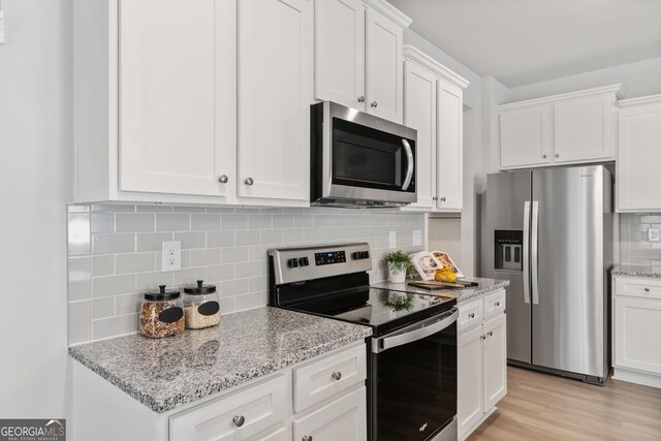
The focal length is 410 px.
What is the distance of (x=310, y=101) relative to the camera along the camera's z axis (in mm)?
1787

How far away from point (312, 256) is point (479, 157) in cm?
281

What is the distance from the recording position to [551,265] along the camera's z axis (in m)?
3.48

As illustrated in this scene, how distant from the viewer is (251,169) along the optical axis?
5.00ft

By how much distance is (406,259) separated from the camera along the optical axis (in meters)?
2.66

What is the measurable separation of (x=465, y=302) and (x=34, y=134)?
2.07 m

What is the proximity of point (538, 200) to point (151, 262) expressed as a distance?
10.4 ft

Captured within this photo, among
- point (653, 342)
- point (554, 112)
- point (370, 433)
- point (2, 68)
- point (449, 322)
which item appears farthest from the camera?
point (554, 112)

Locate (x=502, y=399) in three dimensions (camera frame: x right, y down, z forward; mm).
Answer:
(1279, 1329, 3041)

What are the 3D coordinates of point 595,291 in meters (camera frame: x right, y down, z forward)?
(2.15, 0.58, 3.32)

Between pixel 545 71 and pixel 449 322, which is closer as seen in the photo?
pixel 449 322

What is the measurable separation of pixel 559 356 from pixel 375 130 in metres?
2.74

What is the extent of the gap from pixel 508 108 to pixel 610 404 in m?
2.79

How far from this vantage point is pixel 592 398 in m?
3.07

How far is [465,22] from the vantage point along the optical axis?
3035 mm

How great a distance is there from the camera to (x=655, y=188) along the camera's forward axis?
3434 mm

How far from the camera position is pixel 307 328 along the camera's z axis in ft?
5.09

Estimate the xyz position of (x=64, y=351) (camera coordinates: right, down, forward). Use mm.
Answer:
(-883, 436, 1357)

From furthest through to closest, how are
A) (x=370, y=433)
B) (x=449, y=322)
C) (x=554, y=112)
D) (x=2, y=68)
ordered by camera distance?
(x=554, y=112), (x=449, y=322), (x=370, y=433), (x=2, y=68)

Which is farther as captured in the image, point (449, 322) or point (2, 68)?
point (449, 322)

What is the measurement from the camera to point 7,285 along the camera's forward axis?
126cm

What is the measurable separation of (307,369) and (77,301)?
0.81m

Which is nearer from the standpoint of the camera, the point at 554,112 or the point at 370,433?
the point at 370,433
